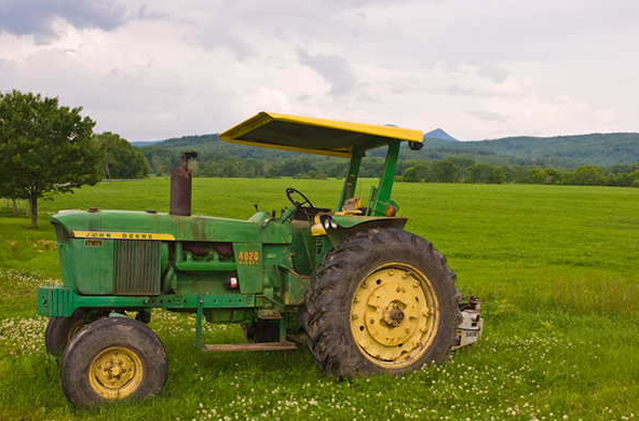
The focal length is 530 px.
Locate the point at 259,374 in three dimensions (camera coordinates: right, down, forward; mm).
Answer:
(-601, 1642, 5354)

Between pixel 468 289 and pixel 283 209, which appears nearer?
pixel 283 209

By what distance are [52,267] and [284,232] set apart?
42.3ft

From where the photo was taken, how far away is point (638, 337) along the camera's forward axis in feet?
22.1

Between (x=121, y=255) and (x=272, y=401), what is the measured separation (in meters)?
1.93

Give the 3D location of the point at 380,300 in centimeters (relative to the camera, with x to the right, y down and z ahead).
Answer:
(61, 90, 534)

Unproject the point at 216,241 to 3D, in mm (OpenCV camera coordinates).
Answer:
(-1035, 309, 5350)

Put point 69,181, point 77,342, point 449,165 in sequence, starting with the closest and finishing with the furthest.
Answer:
point 77,342 < point 69,181 < point 449,165

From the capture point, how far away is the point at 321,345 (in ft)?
16.4

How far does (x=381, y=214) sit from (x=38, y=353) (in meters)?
3.99

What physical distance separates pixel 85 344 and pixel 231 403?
1297 millimetres

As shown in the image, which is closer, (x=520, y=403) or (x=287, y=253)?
(x=520, y=403)

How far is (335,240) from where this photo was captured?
5.48 meters

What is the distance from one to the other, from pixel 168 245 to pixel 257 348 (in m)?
1.33

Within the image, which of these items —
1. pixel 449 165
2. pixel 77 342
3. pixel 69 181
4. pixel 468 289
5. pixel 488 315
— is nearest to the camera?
pixel 77 342

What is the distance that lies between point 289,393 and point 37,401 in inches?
83.5

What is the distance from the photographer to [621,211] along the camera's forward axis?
1691 inches

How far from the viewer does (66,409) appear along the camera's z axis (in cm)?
431

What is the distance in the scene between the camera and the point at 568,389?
4.95m

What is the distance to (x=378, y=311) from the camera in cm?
533

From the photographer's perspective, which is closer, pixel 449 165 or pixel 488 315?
pixel 488 315

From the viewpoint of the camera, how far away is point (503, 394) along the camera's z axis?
4.85 m

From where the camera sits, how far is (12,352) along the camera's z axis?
5.86 metres
